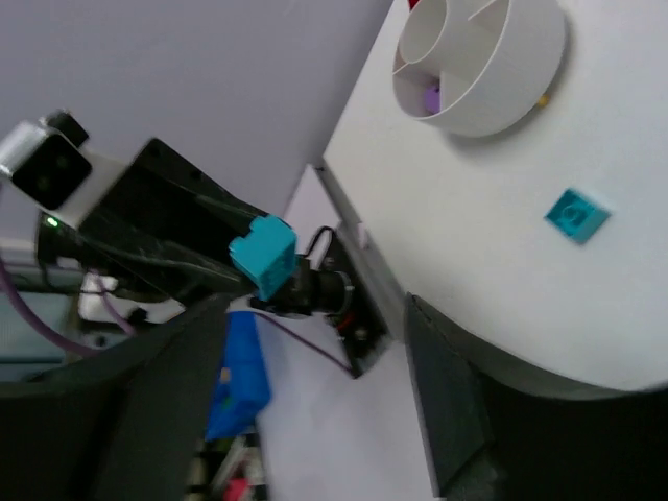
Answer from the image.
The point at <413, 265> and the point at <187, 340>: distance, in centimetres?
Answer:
43.6 centimetres.
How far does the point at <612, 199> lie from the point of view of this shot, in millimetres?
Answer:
322 millimetres.
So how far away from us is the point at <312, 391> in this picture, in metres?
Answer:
0.703 metres.
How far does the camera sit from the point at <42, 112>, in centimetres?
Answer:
62.4 centimetres.
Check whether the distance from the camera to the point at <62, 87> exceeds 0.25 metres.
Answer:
Yes.
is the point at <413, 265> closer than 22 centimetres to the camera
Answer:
No.
